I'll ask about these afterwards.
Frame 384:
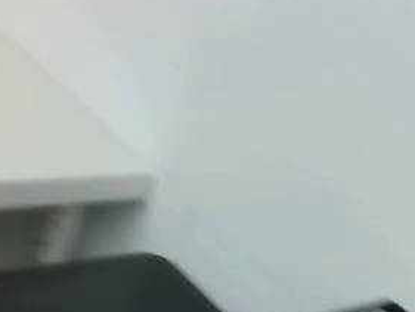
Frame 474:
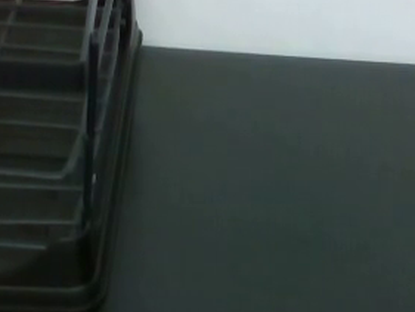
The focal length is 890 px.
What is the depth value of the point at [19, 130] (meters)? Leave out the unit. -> 0.498
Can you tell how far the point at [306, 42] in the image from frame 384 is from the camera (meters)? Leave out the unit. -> 0.901
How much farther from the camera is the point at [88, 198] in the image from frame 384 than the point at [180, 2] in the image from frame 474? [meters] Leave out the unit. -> 0.466
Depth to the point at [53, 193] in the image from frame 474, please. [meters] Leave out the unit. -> 0.451
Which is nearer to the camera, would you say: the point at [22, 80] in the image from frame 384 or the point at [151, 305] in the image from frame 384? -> point at [151, 305] in the image from frame 384
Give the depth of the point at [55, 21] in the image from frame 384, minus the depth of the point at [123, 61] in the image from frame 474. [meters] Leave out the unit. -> 0.707
